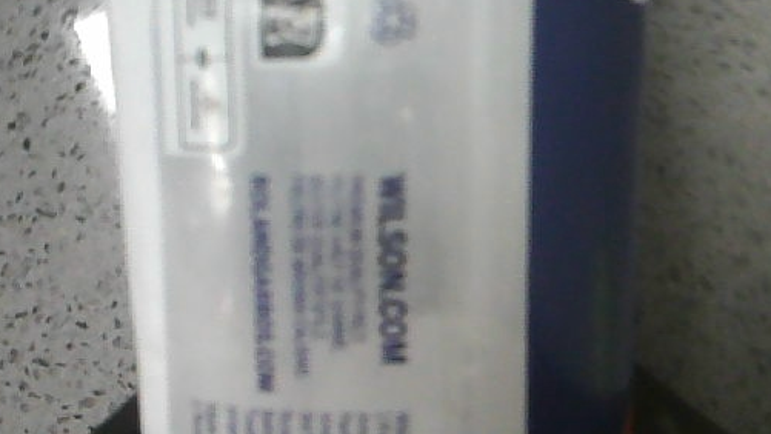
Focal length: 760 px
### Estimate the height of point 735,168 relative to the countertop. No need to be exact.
Its height is 0.00 metres.

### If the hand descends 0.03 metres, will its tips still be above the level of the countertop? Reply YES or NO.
YES.

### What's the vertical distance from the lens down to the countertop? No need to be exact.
The camera is at 0.18 metres.

